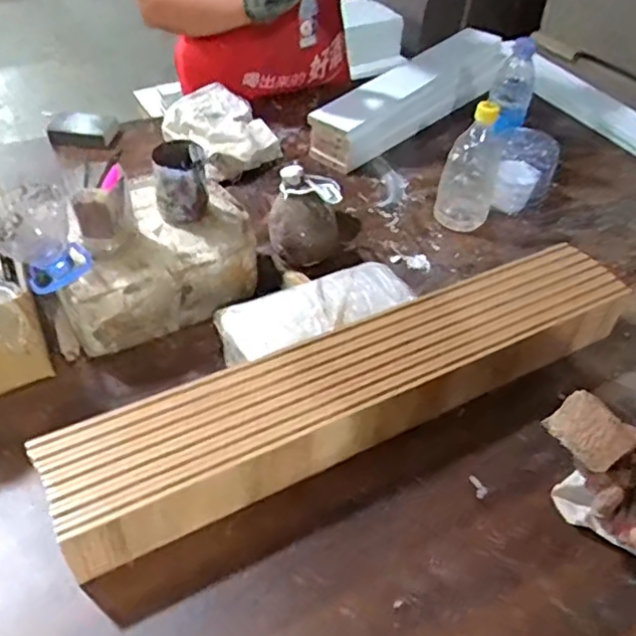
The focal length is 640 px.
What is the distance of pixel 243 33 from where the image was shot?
3.703 ft

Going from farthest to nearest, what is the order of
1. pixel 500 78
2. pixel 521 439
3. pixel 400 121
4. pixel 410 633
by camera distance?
pixel 400 121 → pixel 500 78 → pixel 521 439 → pixel 410 633

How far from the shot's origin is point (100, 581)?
554mm

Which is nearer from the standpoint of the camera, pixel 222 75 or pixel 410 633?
pixel 410 633

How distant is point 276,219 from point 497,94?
1.302ft

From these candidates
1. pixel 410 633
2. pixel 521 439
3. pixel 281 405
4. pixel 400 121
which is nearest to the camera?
pixel 410 633

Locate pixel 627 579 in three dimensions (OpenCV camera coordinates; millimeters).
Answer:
(276, 233, 572)

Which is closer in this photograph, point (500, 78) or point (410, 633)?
point (410, 633)

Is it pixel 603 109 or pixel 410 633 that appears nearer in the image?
pixel 410 633

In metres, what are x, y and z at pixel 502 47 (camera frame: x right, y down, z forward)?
(0.342, -0.500, 1.179)

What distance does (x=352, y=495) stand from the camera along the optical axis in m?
0.620

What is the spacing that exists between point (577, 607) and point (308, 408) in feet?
0.950

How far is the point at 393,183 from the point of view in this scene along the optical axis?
1.014 meters

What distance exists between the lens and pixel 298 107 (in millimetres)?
1204

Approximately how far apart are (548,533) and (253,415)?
0.982 feet

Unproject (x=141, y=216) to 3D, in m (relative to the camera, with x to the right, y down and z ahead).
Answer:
(-0.214, -0.123, 0.777)

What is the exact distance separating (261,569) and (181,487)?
4.03 inches

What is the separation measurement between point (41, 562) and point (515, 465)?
18.00 inches

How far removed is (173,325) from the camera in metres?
0.752

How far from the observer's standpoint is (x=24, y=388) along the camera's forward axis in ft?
2.291

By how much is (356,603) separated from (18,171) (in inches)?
31.78

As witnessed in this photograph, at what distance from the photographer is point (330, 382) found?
62.7 centimetres

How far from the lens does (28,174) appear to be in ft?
3.267
